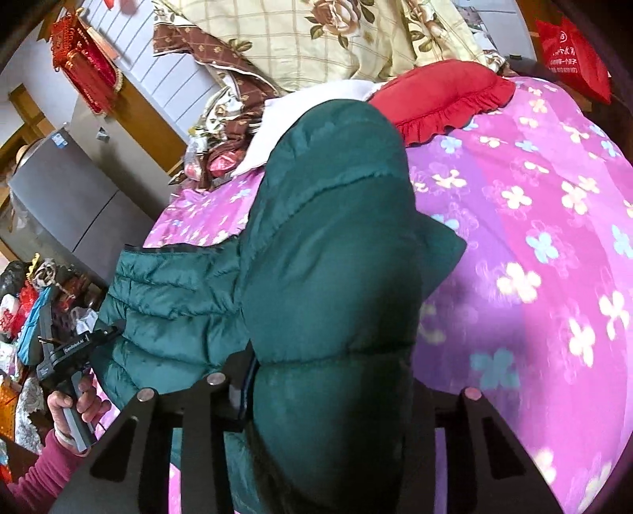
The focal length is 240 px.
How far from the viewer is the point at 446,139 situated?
0.290 metres

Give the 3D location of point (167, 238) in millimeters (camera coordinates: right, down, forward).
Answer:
(-478, -112, 739)

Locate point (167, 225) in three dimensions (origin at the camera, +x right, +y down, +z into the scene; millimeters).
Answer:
(-501, -162, 772)

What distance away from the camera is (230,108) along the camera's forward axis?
30.15 inches

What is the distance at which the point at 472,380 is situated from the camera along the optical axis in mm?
133

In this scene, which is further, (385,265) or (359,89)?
(359,89)

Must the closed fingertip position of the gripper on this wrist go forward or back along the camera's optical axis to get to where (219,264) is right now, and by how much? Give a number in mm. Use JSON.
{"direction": "forward", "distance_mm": 89}

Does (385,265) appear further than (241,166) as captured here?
No

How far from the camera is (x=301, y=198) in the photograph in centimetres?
9.2

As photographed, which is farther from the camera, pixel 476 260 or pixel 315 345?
pixel 476 260

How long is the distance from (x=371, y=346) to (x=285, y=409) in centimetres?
3.1

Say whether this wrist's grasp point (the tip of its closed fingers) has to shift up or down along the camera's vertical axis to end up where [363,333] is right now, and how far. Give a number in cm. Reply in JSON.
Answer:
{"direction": "up", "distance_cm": 1.9}

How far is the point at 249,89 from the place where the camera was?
70.4 cm

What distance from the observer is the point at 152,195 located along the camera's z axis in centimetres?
160.1

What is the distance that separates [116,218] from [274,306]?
1.664 m

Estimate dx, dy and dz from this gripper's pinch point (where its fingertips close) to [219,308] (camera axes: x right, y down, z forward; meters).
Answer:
(-0.072, -0.005, 0.060)

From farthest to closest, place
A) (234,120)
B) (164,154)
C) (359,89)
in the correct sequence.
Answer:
1. (164,154)
2. (234,120)
3. (359,89)

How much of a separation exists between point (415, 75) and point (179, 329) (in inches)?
22.49

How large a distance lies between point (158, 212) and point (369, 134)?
6.896 ft

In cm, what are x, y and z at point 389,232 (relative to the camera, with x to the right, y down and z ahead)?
(2.6, -1.2, 7.2)

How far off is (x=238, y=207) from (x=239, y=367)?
1.660 ft

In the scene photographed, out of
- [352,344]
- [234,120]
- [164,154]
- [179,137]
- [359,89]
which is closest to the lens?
[352,344]

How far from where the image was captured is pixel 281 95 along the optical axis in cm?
74.0

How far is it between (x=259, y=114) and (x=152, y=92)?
78.9 cm

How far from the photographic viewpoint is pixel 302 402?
6.0cm

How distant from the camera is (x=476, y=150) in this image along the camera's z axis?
25.0cm

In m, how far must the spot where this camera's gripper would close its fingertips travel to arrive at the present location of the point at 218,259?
0.135
